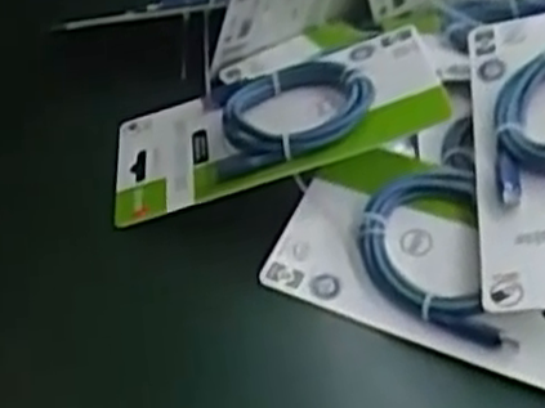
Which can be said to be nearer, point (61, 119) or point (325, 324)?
point (325, 324)

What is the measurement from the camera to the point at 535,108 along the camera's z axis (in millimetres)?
489

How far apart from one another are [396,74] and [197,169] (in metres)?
0.122

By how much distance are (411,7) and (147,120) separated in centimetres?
19.7

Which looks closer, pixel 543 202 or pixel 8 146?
pixel 543 202

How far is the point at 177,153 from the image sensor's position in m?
0.529

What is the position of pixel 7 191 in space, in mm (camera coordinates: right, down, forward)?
(-182, -9, 645)

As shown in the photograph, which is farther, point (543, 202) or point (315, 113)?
point (315, 113)

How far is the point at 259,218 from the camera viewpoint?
480 millimetres

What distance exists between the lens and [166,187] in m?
0.504

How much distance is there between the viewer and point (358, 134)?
0.482 m

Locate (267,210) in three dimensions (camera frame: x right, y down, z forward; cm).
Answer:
(-0.3, 0.3, 48.0)

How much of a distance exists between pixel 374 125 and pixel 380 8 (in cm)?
18.0

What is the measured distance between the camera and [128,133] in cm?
56.4

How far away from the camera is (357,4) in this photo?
2.079 feet

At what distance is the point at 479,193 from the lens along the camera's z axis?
1.554 feet

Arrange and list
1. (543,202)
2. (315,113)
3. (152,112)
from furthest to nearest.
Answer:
(152,112)
(315,113)
(543,202)

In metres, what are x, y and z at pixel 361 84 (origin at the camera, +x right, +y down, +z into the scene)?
(0.045, -0.062, 0.500)

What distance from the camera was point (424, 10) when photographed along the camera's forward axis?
644mm

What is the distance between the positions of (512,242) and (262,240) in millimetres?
117

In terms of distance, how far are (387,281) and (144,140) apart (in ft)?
0.573

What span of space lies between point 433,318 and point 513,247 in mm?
48

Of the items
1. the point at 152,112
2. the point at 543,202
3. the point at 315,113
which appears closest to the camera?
the point at 543,202
